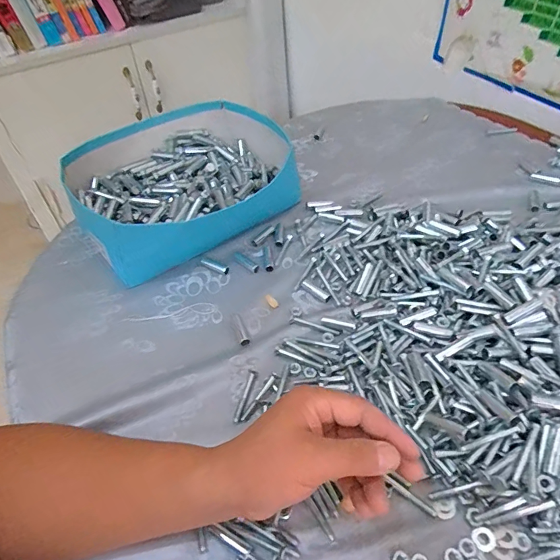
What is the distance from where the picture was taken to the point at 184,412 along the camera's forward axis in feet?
1.320

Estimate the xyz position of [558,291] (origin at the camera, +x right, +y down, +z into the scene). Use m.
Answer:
(0.300, 0.013, 0.454)

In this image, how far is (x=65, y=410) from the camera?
15.94 inches

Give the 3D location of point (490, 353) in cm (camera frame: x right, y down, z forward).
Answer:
(20.5, 7.2, 40.7)

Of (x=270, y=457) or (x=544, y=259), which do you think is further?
(x=544, y=259)

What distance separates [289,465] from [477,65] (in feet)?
2.685

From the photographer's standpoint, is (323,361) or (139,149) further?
(139,149)

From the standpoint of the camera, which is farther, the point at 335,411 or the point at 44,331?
the point at 44,331

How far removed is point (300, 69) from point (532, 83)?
75.6 centimetres

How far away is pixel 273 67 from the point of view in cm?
130.2

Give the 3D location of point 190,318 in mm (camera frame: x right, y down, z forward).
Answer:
(-105, 45, 483)

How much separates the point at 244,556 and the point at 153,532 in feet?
0.243

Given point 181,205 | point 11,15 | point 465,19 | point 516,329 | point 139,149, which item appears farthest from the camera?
point 11,15

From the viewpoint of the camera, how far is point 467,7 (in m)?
0.753

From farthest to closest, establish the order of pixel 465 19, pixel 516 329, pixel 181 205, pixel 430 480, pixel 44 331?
pixel 465 19, pixel 181 205, pixel 44 331, pixel 516 329, pixel 430 480

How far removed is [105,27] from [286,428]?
1246 millimetres

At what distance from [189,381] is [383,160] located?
1.570 feet

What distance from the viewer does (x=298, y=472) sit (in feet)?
0.871

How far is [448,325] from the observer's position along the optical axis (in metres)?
0.444

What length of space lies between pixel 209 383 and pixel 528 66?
0.737 m

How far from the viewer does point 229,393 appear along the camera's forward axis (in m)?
0.415

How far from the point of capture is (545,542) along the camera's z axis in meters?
0.317

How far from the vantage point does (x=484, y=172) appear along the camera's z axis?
654mm
